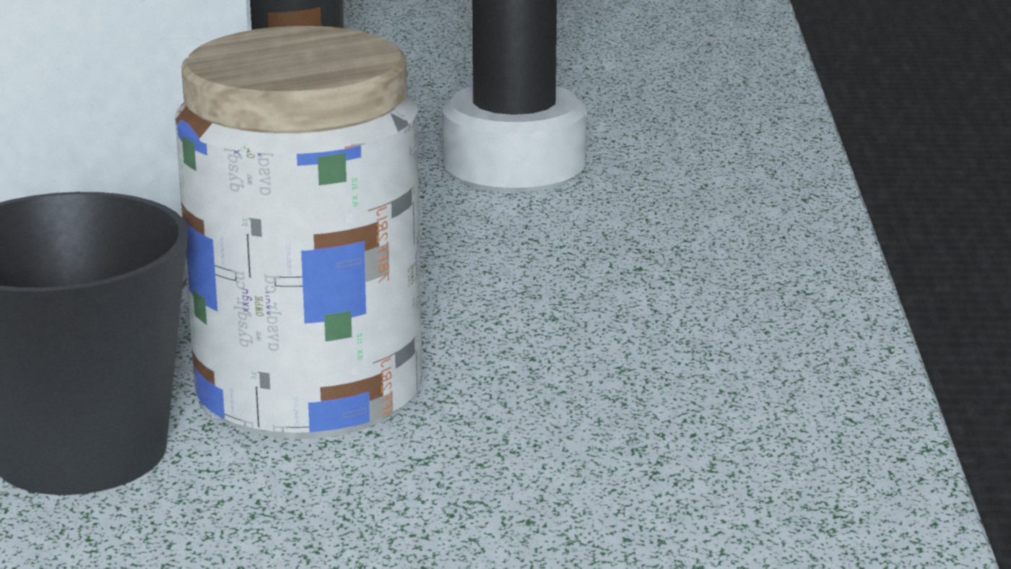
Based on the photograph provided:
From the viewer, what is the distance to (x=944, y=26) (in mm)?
3332

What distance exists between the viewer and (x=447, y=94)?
1048 millimetres

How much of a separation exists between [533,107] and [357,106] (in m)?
0.269

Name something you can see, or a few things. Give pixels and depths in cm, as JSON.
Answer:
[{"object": "jar", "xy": [301, 229], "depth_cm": 66.1}]

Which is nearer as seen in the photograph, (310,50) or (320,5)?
(310,50)

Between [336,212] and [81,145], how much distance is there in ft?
0.716

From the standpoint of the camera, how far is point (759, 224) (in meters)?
0.883

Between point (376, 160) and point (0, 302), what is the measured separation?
0.437ft

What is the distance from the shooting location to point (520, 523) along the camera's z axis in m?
0.648

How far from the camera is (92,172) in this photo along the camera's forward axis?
844 millimetres

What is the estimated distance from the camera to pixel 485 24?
35.52 inches

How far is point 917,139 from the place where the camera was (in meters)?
2.820

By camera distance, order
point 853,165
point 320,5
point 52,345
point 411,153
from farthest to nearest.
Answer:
1. point 853,165
2. point 320,5
3. point 411,153
4. point 52,345

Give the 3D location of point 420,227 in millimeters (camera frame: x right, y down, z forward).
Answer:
(-38, -26, 881)

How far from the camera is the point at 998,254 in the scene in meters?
2.441

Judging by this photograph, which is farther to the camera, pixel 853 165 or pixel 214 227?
pixel 853 165

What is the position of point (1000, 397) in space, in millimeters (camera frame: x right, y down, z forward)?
(530, 121, 2090)

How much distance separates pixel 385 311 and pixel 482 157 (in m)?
0.236
